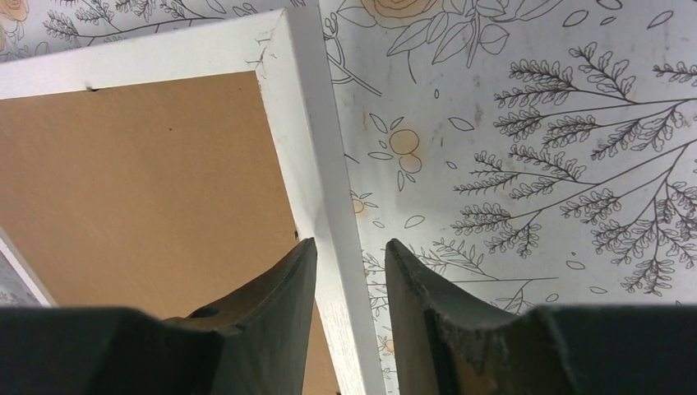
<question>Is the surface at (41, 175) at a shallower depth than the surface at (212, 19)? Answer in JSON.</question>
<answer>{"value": false}</answer>
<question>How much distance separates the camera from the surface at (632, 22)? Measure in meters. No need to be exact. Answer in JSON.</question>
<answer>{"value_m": 0.10}</answer>
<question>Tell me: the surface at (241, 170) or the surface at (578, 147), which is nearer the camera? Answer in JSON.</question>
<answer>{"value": "surface at (578, 147)"}</answer>
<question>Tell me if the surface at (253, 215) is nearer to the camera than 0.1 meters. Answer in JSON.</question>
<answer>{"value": false}</answer>
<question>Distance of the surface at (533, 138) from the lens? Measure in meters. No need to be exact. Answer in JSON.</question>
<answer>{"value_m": 0.13}</answer>
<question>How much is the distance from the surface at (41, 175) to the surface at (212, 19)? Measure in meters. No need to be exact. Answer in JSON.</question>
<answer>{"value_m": 0.18}</answer>
